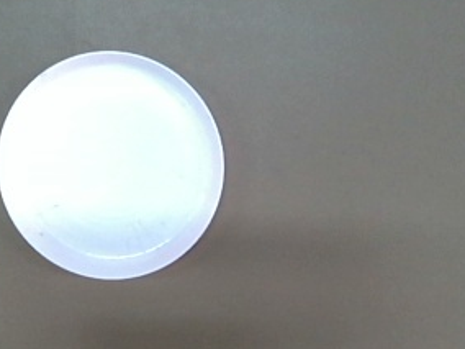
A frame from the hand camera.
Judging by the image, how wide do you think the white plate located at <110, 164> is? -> 18.4 cm
